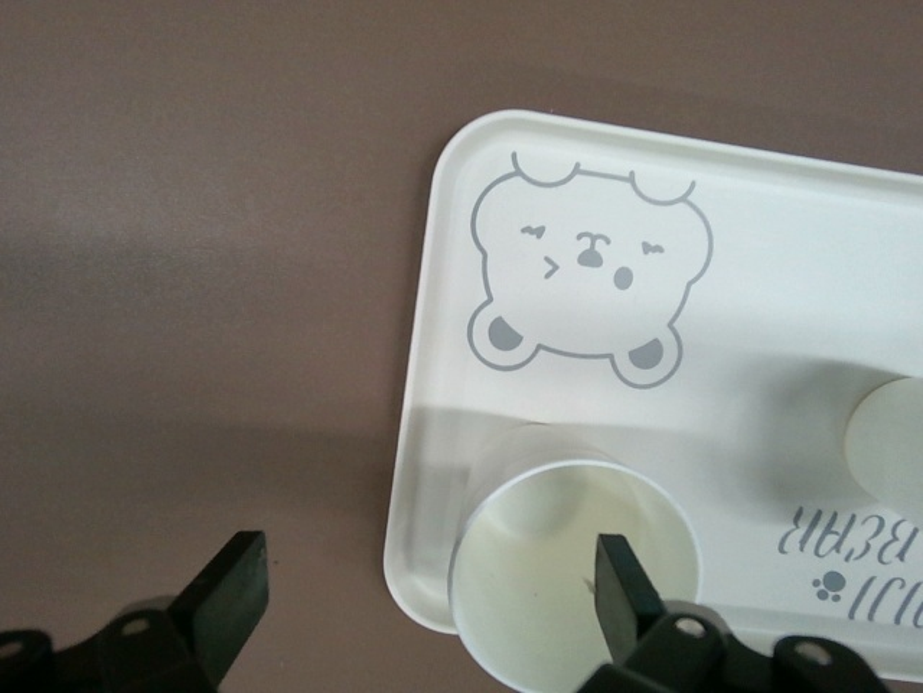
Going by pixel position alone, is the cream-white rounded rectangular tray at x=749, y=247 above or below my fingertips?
above
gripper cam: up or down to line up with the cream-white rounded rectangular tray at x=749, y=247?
up
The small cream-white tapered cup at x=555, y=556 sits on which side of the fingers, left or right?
right
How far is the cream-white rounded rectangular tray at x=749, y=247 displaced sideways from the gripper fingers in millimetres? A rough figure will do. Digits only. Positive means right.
132
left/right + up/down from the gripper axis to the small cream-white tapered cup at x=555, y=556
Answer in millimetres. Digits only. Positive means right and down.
[50, 34]
